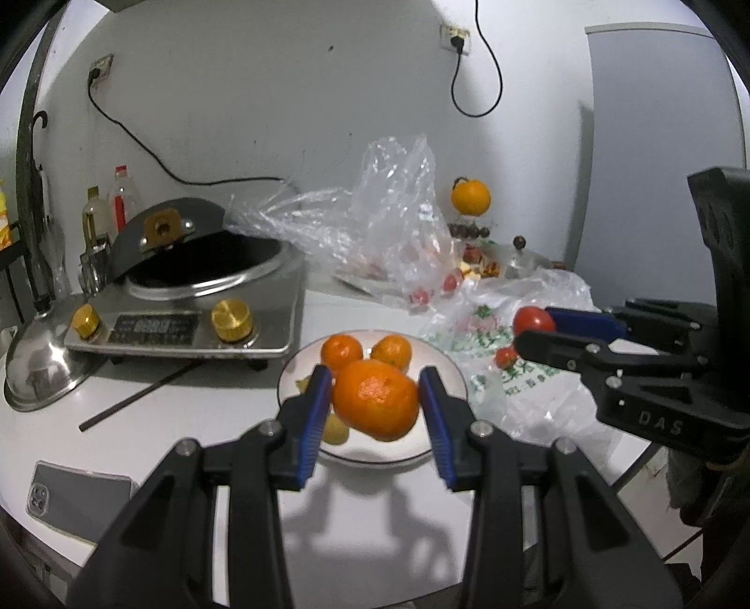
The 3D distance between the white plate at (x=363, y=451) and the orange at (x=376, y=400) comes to 0.14 m.
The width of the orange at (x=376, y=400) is 0.04 m.
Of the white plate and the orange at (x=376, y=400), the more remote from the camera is the white plate.
